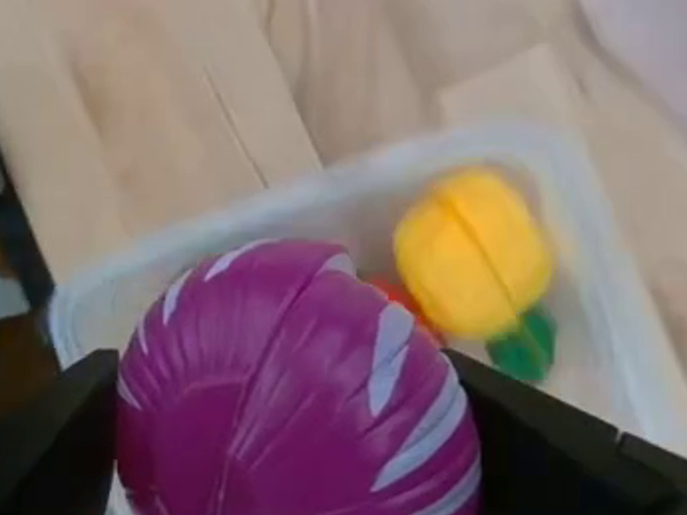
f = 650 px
the point at <624, 311> camera distance (centimetres): 25.8
the point at <343, 293> camera distance (centimetres): 8.5
the point at <94, 436> camera distance (centimetres): 8.2
the point at <166, 217> camera distance (centimetres): 28.9
the point at <540, 496> camera distance (centimetres): 8.1
the point at <313, 150> camera distance (centimetres): 27.1
depth reading for the point at <662, 390> (centimetres): 26.0
